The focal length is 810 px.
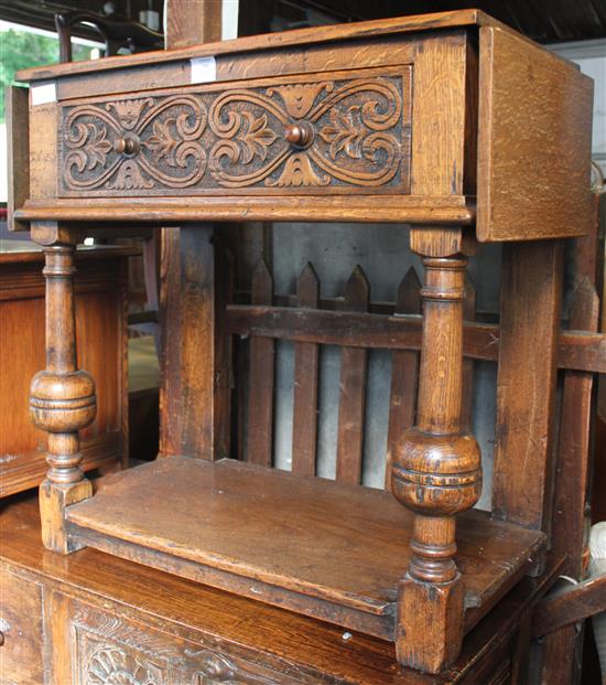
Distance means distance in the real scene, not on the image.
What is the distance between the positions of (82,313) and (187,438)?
0.37 meters

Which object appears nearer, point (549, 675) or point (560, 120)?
point (560, 120)

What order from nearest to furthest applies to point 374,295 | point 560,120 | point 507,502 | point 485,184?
point 485,184 < point 560,120 < point 507,502 < point 374,295

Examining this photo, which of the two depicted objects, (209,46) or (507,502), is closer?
(209,46)

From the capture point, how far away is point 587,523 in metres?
1.56

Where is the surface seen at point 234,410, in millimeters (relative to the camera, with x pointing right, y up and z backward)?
(-171, -169, -2020)

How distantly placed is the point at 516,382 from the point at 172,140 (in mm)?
710

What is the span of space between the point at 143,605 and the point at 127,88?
814mm

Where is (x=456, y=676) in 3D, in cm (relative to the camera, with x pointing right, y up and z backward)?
(21, -45, -109)

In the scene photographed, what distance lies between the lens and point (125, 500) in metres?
1.53

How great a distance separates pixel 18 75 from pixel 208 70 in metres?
0.42

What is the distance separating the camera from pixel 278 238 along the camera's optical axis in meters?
1.92

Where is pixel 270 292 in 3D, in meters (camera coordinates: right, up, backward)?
(-0.08, 0.12, -1.89)

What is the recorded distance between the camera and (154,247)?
10.1ft

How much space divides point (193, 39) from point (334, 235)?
20.5 inches

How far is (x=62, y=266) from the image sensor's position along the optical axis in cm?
141

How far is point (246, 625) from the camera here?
123 centimetres

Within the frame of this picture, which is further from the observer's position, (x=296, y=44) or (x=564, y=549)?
(x=564, y=549)

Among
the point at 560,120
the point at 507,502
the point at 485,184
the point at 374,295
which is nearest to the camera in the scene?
the point at 485,184

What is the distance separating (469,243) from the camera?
3.32 feet

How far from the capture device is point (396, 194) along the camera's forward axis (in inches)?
40.7

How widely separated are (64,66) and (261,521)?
83 centimetres

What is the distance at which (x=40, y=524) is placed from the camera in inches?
65.2
